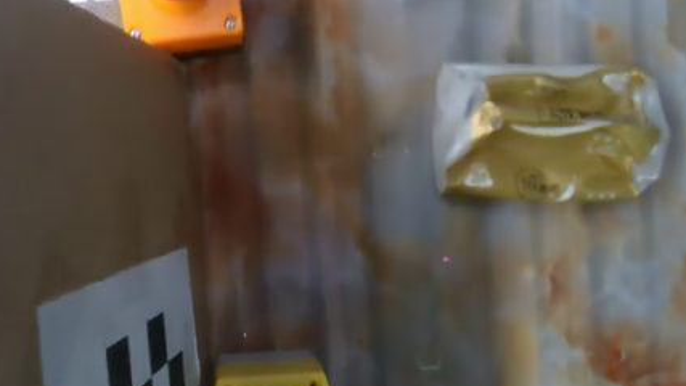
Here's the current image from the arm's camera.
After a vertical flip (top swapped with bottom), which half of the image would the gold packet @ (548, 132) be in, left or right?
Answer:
right
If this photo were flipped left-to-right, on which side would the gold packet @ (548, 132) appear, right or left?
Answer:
left
